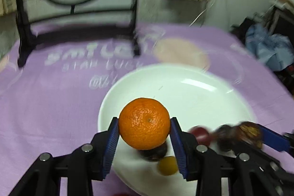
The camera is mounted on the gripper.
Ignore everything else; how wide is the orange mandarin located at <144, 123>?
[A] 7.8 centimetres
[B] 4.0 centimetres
[B]
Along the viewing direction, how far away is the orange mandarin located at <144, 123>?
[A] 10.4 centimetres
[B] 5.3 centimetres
[A]
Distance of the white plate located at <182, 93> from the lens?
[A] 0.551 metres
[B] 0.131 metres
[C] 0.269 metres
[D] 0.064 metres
[C]
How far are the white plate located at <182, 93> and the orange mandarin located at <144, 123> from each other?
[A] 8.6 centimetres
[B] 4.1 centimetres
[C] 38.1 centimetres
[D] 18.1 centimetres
[D]
